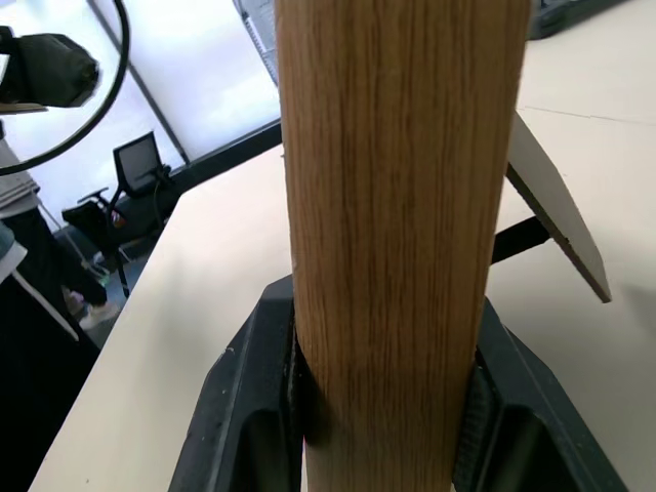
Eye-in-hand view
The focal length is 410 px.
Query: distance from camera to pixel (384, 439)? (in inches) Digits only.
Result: 2.6
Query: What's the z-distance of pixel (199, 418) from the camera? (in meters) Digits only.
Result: 0.056
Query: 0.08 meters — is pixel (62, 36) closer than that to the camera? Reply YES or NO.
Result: NO.
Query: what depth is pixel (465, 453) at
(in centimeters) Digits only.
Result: 6.5
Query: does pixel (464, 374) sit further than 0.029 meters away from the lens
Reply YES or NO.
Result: YES.
